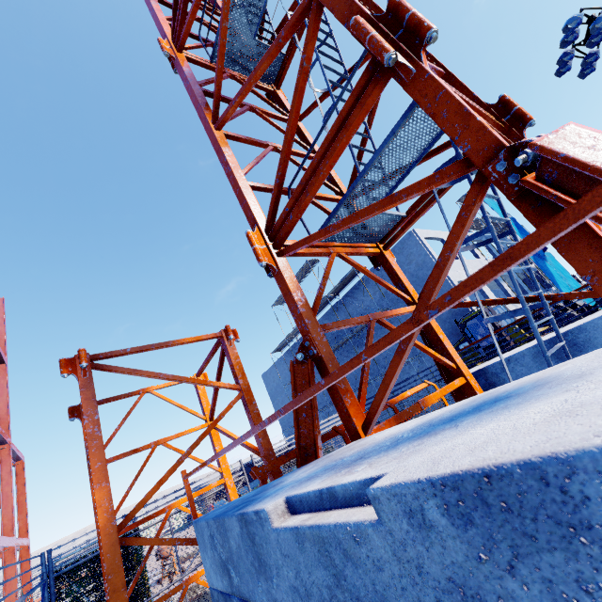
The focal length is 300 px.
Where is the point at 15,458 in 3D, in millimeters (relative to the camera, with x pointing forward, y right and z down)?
(15852, -15034, 8297)

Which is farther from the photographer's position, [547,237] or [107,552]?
[107,552]

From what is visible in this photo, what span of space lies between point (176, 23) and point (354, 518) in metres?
7.83

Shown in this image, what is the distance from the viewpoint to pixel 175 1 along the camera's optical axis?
5566mm

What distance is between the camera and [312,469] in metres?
2.28

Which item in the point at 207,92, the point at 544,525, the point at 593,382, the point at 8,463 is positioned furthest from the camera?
the point at 8,463

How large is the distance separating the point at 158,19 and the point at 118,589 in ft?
31.2

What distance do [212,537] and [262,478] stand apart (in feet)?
3.10

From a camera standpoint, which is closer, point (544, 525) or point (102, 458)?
point (544, 525)

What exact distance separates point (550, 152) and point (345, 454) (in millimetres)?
2171

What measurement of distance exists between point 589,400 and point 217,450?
24.0ft

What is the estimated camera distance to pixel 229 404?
5.27 metres

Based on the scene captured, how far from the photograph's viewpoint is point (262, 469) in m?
3.45

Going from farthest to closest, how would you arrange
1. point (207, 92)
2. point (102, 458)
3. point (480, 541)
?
point (207, 92) > point (102, 458) > point (480, 541)

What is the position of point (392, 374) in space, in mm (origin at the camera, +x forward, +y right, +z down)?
(2631, 802, 645)

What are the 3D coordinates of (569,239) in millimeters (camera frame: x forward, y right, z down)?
(1608, 1435, -329)

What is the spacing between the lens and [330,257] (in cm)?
449

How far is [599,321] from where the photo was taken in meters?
3.42

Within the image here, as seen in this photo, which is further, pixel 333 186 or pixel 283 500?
pixel 333 186

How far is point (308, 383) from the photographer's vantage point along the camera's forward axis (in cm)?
326

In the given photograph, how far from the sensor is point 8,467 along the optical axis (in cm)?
1333

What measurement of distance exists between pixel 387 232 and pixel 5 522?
18619 millimetres

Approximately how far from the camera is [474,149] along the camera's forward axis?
75.5 inches
